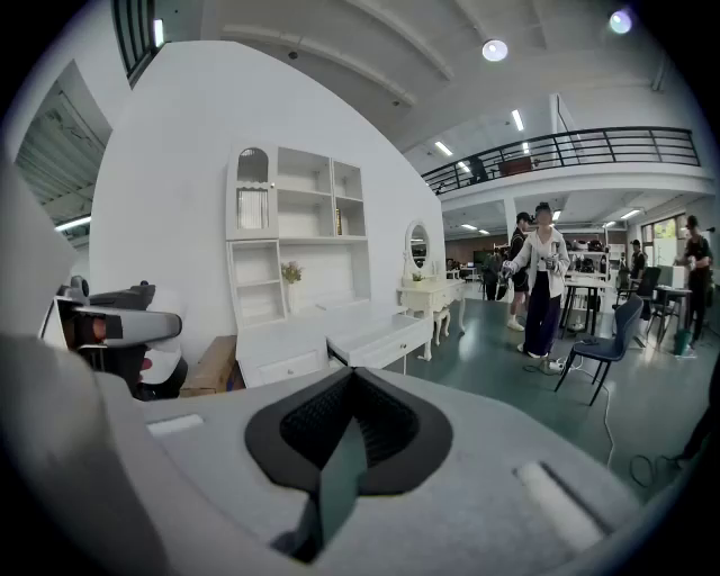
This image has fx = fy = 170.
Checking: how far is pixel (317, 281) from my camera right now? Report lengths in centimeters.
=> 137.5 cm
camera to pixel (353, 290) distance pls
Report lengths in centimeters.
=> 158.2 cm
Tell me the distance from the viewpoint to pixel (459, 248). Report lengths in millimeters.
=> 5587 mm
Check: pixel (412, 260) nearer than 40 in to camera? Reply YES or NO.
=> NO
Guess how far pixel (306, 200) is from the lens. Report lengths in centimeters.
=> 117.7 cm
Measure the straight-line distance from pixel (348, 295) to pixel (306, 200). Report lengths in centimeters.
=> 87.1 cm
